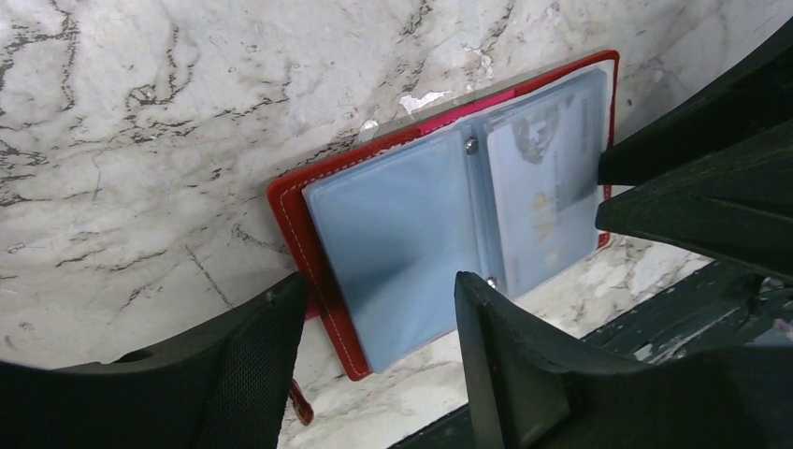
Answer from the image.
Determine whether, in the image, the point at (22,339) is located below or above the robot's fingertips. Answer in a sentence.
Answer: In the image, the point at (22,339) is below the robot's fingertips.
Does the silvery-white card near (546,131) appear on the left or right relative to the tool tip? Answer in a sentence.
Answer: The silvery-white card lies to the gripper's right.
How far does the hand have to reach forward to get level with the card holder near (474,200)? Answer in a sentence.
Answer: The approach-axis offset between the TCP and the card holder near (474,200) is 34 mm.
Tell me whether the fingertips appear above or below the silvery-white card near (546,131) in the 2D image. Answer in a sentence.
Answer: In the 2D image, the fingertips are below the silvery-white card near (546,131).
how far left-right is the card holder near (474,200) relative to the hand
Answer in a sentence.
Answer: Taken left-right from the claw, the card holder near (474,200) is located 38 mm right.
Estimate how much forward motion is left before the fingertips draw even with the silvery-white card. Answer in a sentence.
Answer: The axial distance from the jaws to the silvery-white card is 52 mm.
